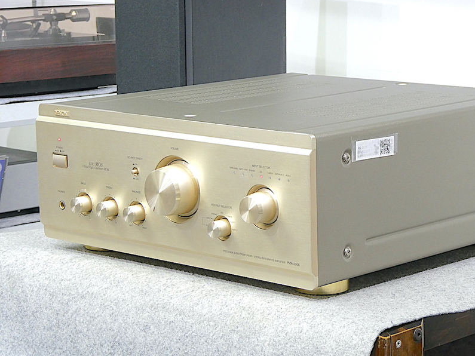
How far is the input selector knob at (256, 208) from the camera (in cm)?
148.3
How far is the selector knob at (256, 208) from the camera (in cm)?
148.3
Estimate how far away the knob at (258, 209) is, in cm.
148.3
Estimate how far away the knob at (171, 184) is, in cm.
156.4
